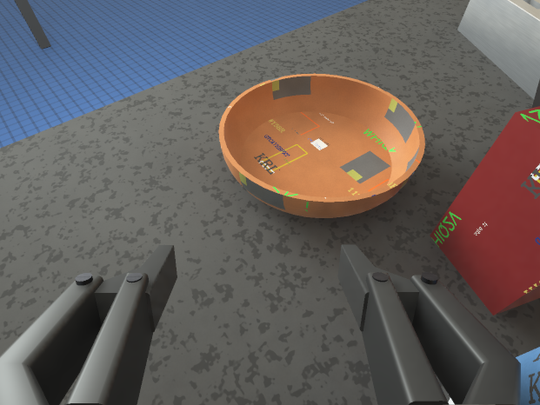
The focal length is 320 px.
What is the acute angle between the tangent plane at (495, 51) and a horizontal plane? 90°
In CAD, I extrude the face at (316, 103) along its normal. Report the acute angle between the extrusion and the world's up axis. 56°
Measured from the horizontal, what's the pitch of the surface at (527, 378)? 90°
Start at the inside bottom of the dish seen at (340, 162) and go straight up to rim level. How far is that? 24 millimetres
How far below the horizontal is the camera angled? 50°
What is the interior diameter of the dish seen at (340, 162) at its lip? 117 millimetres
